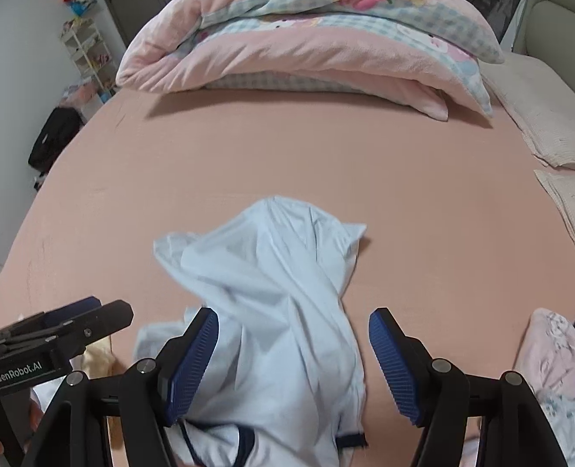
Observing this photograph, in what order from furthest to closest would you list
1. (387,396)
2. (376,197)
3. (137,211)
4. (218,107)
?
(218,107)
(137,211)
(376,197)
(387,396)

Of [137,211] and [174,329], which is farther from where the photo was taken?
[137,211]

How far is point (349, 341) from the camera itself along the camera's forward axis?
277mm

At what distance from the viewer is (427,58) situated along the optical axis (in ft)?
1.257

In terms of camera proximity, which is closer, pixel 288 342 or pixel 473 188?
pixel 288 342

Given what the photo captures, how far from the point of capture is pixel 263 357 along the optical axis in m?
0.280

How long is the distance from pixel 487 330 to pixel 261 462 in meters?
0.308

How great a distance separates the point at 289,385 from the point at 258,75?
67.7 centimetres

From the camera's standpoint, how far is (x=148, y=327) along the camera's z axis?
1.099 ft

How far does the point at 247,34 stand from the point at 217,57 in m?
0.087

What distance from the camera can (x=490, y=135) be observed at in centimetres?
44.5

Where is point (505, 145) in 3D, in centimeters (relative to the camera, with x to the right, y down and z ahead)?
(47.4, -19.8, 42.3)

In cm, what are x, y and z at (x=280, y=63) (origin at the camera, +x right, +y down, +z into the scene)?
(-1.7, -35.8, 48.5)

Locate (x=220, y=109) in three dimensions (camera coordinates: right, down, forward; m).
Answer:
(-0.174, -0.321, 0.630)

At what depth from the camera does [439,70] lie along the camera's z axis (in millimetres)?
392

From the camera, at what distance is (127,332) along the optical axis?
1.110 feet

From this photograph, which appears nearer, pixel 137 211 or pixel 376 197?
pixel 376 197

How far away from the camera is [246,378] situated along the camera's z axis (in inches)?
10.30

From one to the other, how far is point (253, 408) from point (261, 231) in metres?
0.233

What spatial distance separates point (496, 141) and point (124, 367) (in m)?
0.816

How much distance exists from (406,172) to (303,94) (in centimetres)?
34.3

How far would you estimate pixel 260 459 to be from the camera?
189mm

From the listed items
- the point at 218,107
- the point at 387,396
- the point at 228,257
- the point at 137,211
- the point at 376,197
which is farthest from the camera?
the point at 218,107
